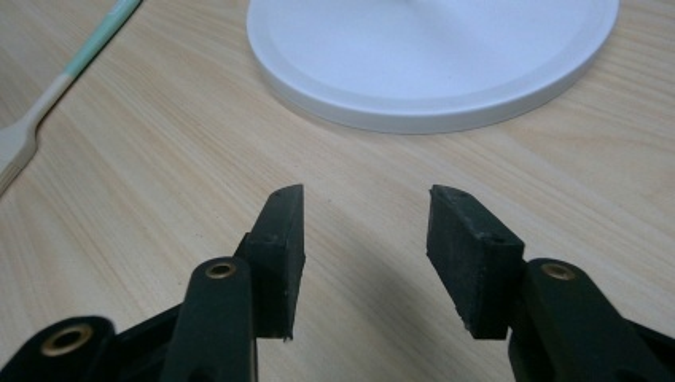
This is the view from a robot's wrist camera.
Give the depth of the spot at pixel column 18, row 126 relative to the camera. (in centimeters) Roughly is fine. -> 20 centimeters
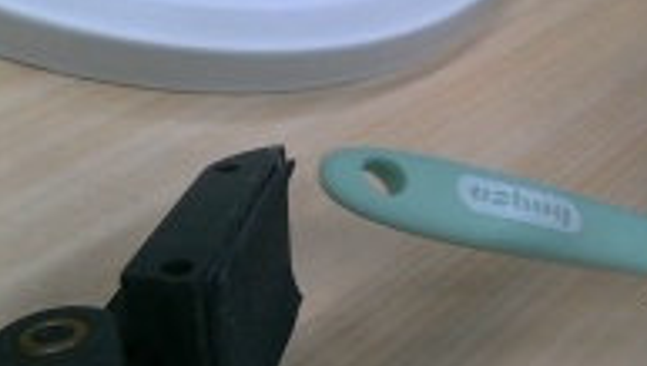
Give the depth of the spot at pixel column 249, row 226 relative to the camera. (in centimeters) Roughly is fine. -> 8 centimeters
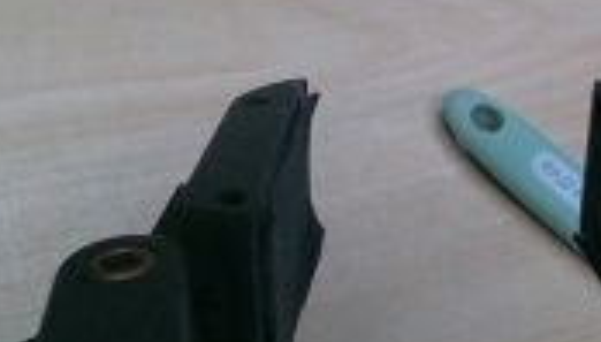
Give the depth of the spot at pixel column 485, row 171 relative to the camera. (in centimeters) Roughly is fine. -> 15 centimeters
